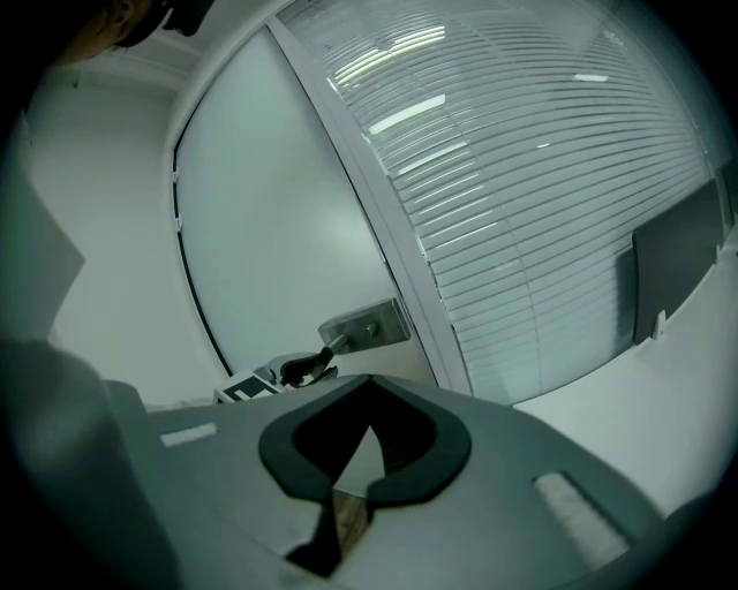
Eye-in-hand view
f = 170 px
Q: camera to pixel x=419, y=137 distance pls
Answer in a sentence.
A: That's 23.6 centimetres.
Q: Pixel x=234, y=234 and pixel x=424, y=308: which one is nearer to the camera? Tell me briefly.
A: Pixel x=424, y=308, I think.
Q: What's the distance from my viewpoint to pixel x=384, y=307? Tell me briefly.
A: Estimated at 30.4 centimetres.
